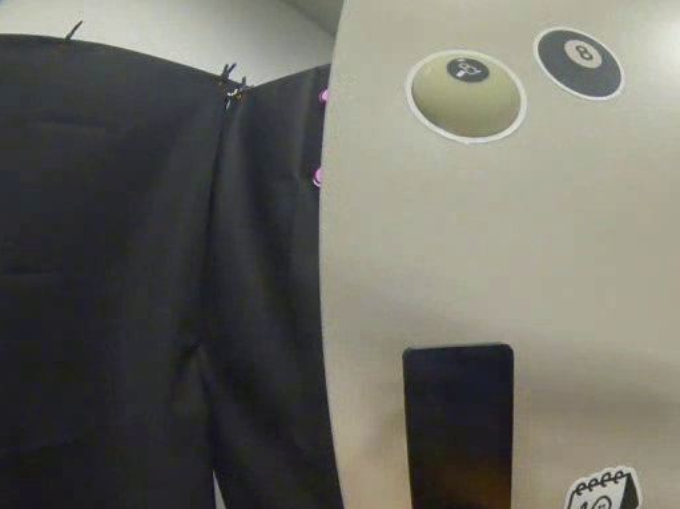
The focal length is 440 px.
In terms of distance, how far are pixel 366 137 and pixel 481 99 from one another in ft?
0.15

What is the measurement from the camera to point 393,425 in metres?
0.13

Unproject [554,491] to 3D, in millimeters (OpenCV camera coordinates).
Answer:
(77, 101, 122)

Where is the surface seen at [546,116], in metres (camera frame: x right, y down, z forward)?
(0.073, -0.064, 0.144)

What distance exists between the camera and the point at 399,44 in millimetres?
159

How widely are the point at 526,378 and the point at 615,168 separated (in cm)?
9.9

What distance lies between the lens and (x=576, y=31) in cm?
15.2

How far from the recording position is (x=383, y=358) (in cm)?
13.6

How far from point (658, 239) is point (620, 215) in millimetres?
21

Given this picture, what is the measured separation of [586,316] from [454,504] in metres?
0.09

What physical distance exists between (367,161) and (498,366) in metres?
0.09

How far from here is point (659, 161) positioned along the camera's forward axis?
139mm

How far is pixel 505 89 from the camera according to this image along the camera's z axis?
148 millimetres

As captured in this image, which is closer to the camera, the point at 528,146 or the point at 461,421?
the point at 461,421

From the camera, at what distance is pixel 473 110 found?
14.9 cm

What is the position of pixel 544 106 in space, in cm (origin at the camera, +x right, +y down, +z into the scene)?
(7.3, -6.9, 14.4)

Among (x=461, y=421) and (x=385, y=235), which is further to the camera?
(x=385, y=235)

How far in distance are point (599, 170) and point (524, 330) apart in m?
0.08

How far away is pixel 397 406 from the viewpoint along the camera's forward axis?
132 millimetres

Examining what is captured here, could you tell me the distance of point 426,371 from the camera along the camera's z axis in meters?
0.11
